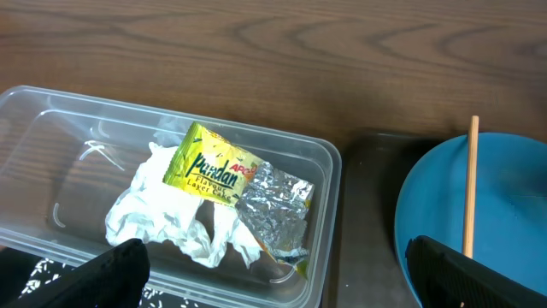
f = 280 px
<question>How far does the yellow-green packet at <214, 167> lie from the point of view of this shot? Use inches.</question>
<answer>approx. 9.5 inches</answer>
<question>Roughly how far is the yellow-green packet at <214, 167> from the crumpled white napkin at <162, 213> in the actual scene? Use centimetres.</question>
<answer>approx. 6.8 centimetres</answer>
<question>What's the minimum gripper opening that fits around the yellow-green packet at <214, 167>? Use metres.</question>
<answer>approx. 0.065 metres</answer>
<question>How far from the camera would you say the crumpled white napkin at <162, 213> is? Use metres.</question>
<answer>approx. 0.255 metres</answer>
